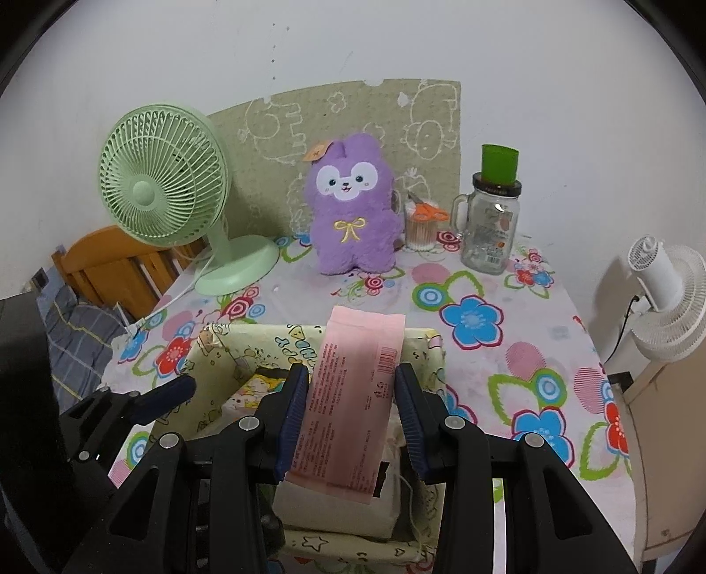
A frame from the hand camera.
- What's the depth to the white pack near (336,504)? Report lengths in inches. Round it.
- 4 inches
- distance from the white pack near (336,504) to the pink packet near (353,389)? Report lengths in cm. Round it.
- 7 centimeters
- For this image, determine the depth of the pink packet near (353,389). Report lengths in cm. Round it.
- 12 centimeters
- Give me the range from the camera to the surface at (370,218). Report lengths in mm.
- 369 millimeters
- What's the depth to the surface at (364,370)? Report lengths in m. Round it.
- 0.12 meters
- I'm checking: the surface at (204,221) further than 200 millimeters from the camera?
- yes
